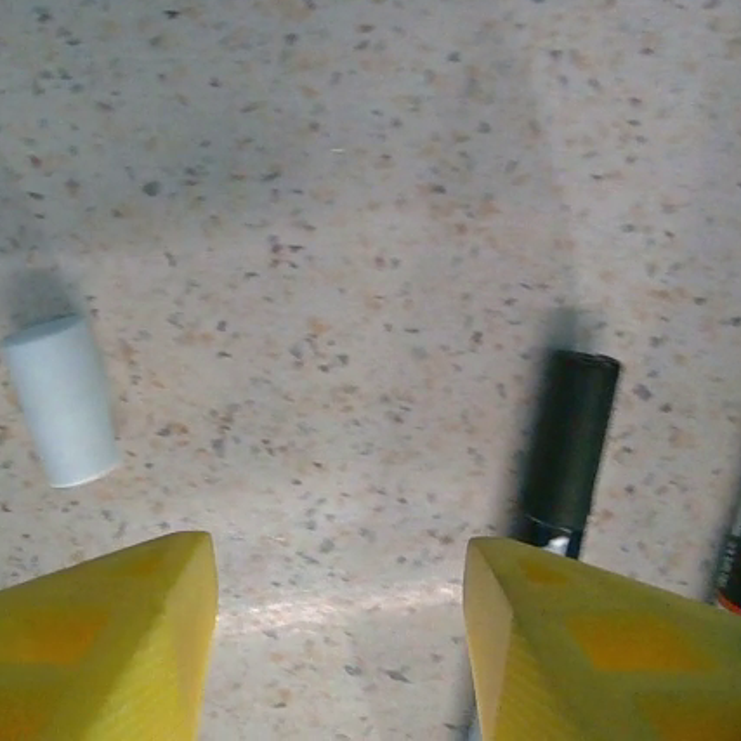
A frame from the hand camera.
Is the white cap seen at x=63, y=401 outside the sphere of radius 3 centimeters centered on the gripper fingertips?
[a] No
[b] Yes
b
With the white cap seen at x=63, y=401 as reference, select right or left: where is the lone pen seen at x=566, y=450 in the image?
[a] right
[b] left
a
